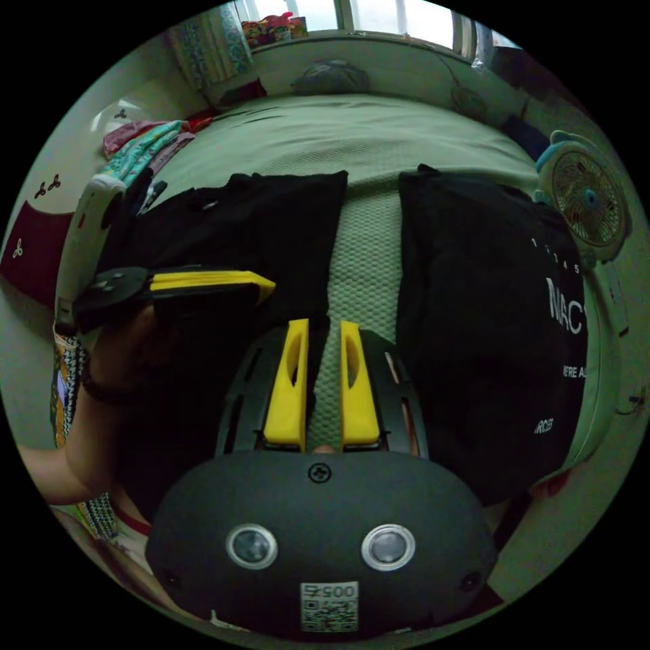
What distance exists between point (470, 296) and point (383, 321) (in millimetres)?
88

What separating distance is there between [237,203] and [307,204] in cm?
12.7

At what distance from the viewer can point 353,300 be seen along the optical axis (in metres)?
0.20

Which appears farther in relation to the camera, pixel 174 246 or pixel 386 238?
pixel 174 246

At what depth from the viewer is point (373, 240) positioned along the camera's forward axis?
0.21m

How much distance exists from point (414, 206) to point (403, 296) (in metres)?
0.11

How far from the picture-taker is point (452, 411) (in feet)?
0.38

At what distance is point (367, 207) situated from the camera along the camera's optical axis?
22.8cm

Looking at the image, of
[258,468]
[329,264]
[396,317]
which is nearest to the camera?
[258,468]

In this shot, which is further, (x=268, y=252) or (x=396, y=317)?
(x=268, y=252)

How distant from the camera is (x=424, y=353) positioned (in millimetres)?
134

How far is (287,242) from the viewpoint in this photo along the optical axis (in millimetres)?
217

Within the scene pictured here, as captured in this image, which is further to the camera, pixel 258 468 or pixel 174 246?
pixel 174 246

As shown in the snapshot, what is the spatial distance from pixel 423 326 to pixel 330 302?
0.333ft

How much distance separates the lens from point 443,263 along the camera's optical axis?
5.73 inches

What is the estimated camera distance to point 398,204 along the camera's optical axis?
0.22 metres

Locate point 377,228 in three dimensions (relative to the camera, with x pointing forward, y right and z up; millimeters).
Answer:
(217, 65, 128)

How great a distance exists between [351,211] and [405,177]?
3.44 inches

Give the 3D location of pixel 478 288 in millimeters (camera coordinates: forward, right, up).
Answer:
(127, 127, 34)

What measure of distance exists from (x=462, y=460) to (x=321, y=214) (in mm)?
292

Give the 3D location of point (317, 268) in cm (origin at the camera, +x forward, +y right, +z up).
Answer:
(20.1, -1.0, 6.7)

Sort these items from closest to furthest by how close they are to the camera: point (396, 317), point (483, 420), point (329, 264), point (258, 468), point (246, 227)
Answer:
point (258, 468)
point (483, 420)
point (396, 317)
point (329, 264)
point (246, 227)

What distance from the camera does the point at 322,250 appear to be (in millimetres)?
206
